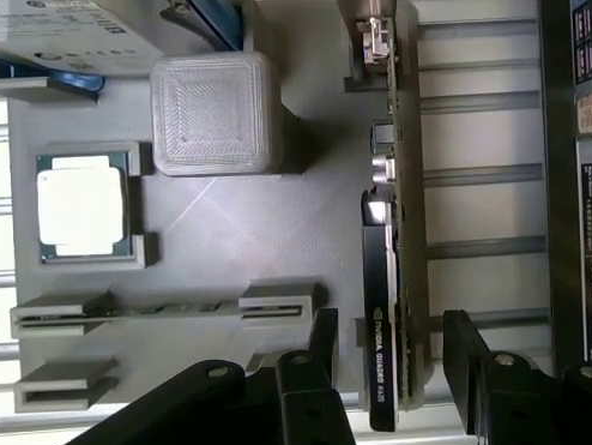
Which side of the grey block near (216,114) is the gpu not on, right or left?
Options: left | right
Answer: left
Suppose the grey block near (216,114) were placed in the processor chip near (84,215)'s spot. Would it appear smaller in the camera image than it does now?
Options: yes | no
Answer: yes
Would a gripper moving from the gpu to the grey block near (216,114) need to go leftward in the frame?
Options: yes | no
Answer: yes
